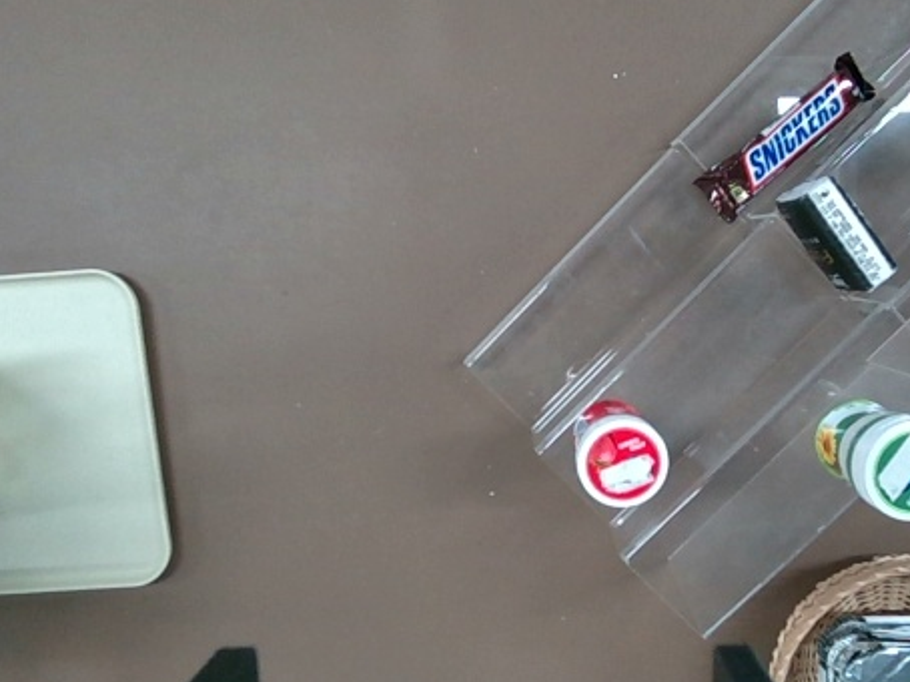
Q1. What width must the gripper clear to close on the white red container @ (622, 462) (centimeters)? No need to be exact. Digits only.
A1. 6

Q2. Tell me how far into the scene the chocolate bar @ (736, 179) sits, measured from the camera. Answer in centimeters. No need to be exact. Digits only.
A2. 51

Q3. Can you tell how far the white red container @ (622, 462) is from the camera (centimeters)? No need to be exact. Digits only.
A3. 43

